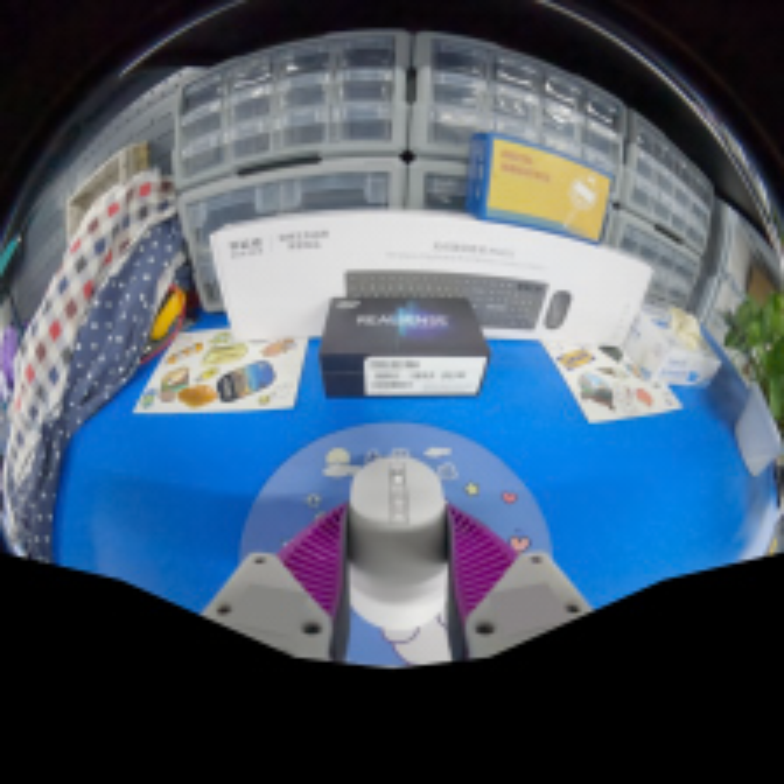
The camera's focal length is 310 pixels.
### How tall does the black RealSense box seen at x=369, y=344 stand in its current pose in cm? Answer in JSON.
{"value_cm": 5.5}

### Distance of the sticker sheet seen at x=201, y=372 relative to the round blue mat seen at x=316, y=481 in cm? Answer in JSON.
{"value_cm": 20.2}

